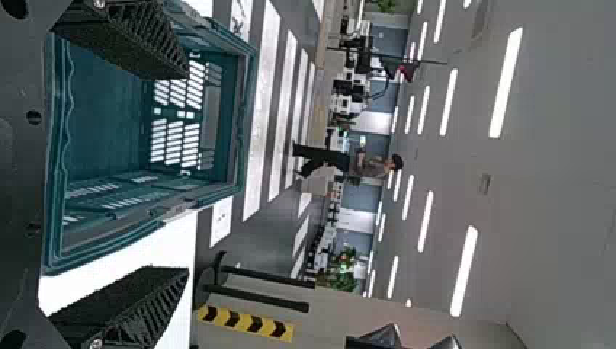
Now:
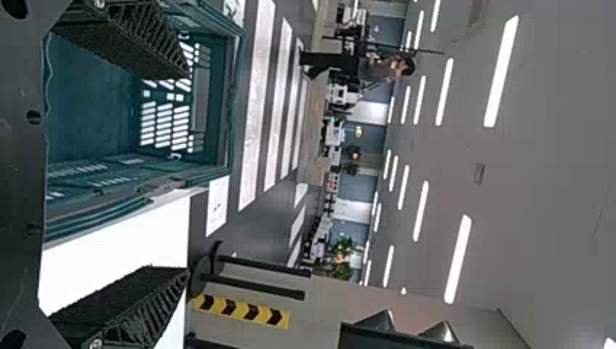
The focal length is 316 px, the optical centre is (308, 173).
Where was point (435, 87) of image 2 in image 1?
[439, 98]
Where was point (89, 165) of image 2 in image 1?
[100, 184]
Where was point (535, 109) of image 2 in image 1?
[541, 120]
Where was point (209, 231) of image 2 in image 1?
[214, 242]
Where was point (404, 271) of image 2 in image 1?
[409, 282]
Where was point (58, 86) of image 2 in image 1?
[72, 106]
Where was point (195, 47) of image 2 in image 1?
[206, 65]
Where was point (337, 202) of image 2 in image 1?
[341, 212]
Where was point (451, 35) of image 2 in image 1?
[454, 46]
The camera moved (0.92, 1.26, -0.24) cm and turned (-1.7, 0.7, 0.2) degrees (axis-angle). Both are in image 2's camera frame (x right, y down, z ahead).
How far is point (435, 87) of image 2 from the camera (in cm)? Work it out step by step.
Same point in image 1: (439, 98)
Lens distortion: small
Corrected for the turn = (439, 98) rotated by (1.7, -0.7, -0.2) degrees = (435, 88)
Parallax in y = 88 - 87 = 1 px, too small to triangulate
Depth by eye: about 691.4 cm
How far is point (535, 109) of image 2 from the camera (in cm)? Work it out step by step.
Same point in image 1: (541, 120)
Lens distortion: small
Corrected for the turn = (541, 120) rotated by (1.7, -0.7, -0.2) degrees = (536, 110)
Parallax in x = 536 - 535 = 1 px, too small to triangulate
Depth by eye: about 292.7 cm
